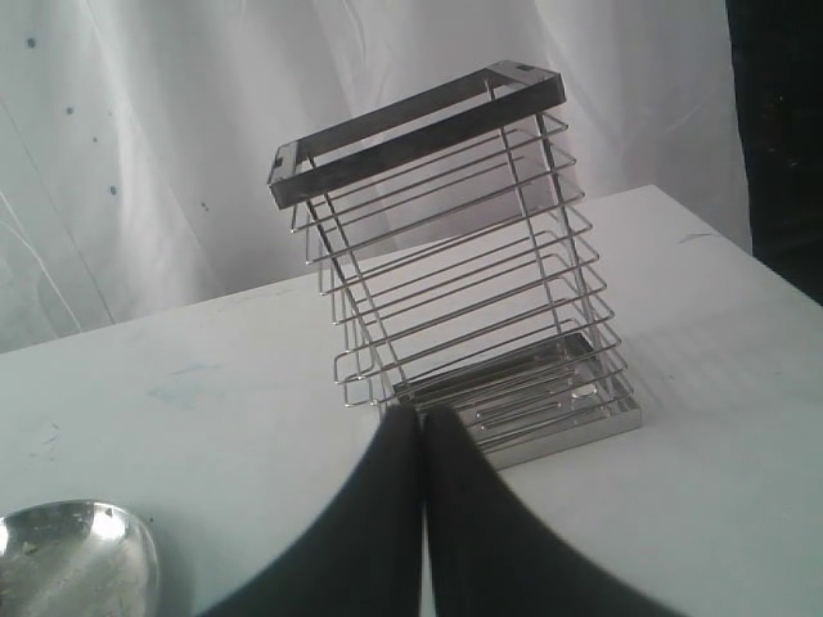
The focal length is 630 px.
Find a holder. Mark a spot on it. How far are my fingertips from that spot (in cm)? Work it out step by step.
Where the fingertips would meet: at (418, 459), depth ~ 12.0 cm
Holder: at (450, 270), depth ~ 64.7 cm
Ahead = object depth - fingertip depth = 64.7 - 12.0 = 52.7 cm
Right of the fingertips ~ 4.0 cm
Down from the fingertips ~ -4.5 cm
Distance = sqrt(ahead**2 + right**2 + down**2) = sqrt(52.7**2 + 4.0**2 + (-4.5)**2) = 53.0 cm
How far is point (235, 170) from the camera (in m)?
0.76
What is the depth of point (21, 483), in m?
0.51
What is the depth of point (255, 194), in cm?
76.7
